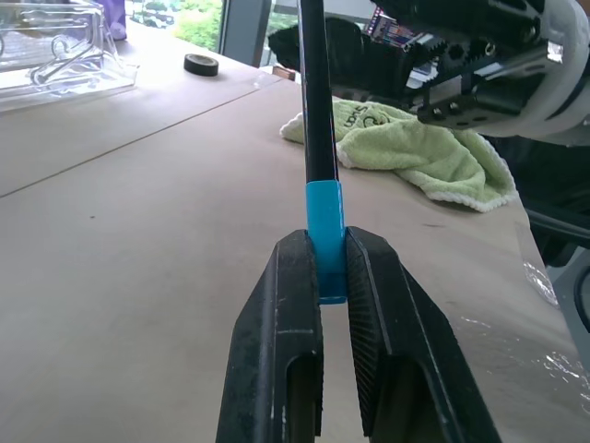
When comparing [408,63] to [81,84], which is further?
[81,84]

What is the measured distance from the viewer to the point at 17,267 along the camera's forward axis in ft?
0.578

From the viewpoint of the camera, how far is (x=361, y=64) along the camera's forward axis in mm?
170

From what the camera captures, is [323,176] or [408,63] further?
[408,63]

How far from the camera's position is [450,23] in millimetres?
118

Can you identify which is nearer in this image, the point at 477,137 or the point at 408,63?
the point at 408,63

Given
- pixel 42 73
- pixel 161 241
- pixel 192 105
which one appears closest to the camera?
pixel 161 241

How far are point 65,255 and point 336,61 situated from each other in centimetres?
16.8

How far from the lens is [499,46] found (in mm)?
130

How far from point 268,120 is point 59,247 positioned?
0.307 metres

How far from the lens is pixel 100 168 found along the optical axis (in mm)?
268

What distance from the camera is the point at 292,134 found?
1.349 ft

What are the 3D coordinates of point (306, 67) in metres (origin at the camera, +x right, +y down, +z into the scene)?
(0.004, -0.050, 0.117)

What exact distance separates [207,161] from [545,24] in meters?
0.255

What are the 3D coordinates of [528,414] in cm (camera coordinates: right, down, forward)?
(12.3, 10.2, 19.1)

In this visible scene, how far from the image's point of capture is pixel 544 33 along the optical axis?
0.131 metres

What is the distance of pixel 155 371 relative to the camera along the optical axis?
0.152m

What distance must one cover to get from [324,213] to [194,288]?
0.404 feet

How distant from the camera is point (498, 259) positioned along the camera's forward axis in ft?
1.035

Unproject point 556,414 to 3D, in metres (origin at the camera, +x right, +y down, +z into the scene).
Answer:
(0.142, 0.105, 0.196)

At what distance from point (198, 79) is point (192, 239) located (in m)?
0.356

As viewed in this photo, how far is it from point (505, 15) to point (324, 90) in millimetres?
69

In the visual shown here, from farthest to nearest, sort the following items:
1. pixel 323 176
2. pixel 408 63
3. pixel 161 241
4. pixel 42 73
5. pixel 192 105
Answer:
pixel 192 105 → pixel 42 73 → pixel 161 241 → pixel 408 63 → pixel 323 176
